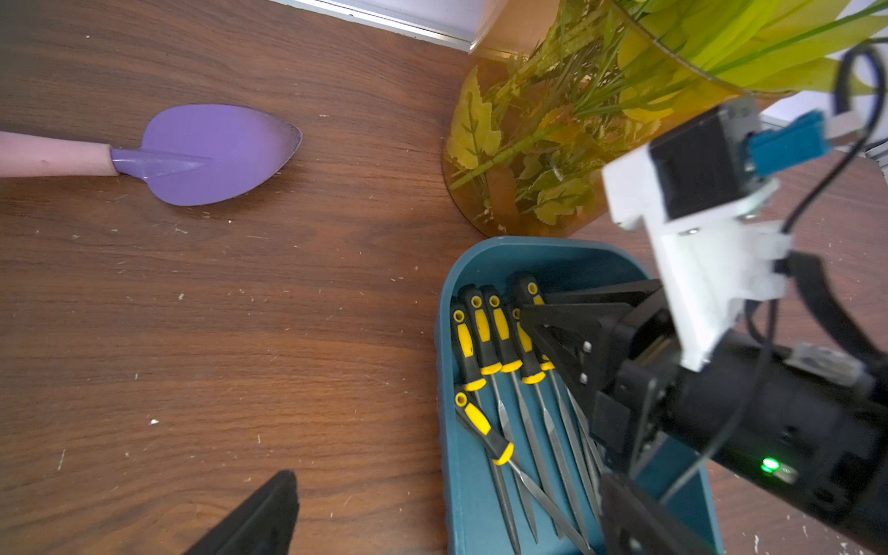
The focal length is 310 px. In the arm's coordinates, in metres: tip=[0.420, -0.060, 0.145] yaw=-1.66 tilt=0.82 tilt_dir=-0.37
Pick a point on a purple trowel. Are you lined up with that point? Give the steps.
Purple trowel: at (214, 149)
Spot straight below the gripper: (389, 438)
Gap right in the picture ≈ -0.135 m
Gap up in the picture ≈ 0.183 m
Picture right, in the arm's axes = (cos(yaw), sin(yaw)) = (cos(-1.66), sin(-1.66)) = (-0.089, -0.996)
Picture up, in the arm's axes = (-sin(yaw), cos(yaw)) = (0.996, -0.089)
Move = gap right · picture right + gap up · picture up = -0.135 · (-0.089, -0.996) + 0.183 · (0.996, -0.089) = (0.194, 0.118) m
Target = tip + move = (0.420, -0.060) + (0.194, 0.118) = (0.614, 0.058) m
Distance to move = √(0.194² + 0.118²) = 0.227 m
Lined up (within 0.02 m)? 0.227 ≥ 0.02, so no
